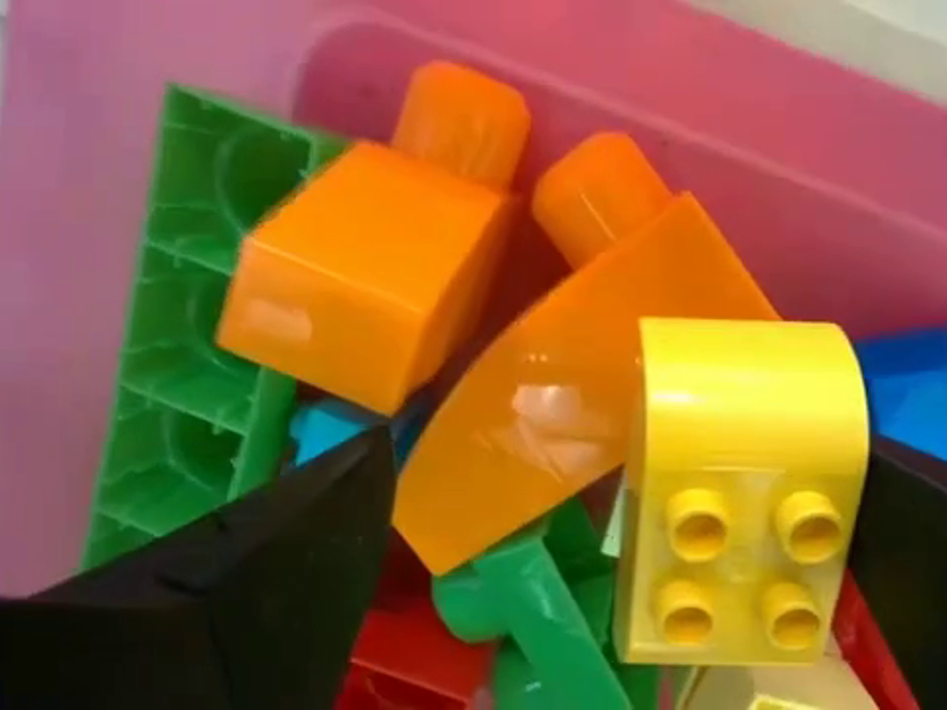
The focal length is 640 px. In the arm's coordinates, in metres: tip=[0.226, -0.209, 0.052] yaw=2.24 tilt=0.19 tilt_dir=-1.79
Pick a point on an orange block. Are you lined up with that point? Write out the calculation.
Orange block: pixel (377, 257)
Going straight down, the gripper lands at: (621, 462)
Offset right in the picture ~ -0.040 m
Offset up in the picture ~ 0.034 m
Picture right, in the arm's axes = (cos(yaw), sin(yaw)) = (cos(2.24), sin(2.24)) = (-0.620, 0.784)
Picture up, in the arm's axes = (-sin(yaw), cos(yaw)) = (-0.784, -0.620)
Move = offset right * picture right + offset up * picture up = -0.040 * (-0.620, 0.784) + 0.034 * (-0.784, -0.620) = (-0.002, -0.052) m
Target = tip + move = (0.226, -0.209) + (-0.002, -0.052) = (0.224, -0.261) m
Length of the move = sqrt((-0.002)**2 + (-0.052)**2) = 0.052 m
Lined up (within 0.02 m)? 0.052 >= 0.02, so no
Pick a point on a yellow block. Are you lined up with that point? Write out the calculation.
Yellow block: pixel (742, 484)
Going straight down, the gripper lands at: (621, 462)
Offset right in the picture ~ 0.017 m
Offset up in the picture ~ 0.004 m
Picture right, in the arm's axes = (cos(yaw), sin(yaw)) = (cos(2.24), sin(2.24)) = (-0.620, 0.784)
Picture up, in the arm's axes = (-sin(yaw), cos(yaw)) = (-0.784, -0.620)
Move = offset right * picture right + offset up * picture up = 0.017 * (-0.620, 0.784) + 0.004 * (-0.784, -0.620) = (-0.014, 0.011) m
Target = tip + move = (0.226, -0.209) + (-0.014, 0.011) = (0.212, -0.198) m
Length of the move = sqrt((-0.014)**2 + 0.011**2) = 0.018 m
Lined up (within 0.02 m)? 0.018 < 0.02, so yes
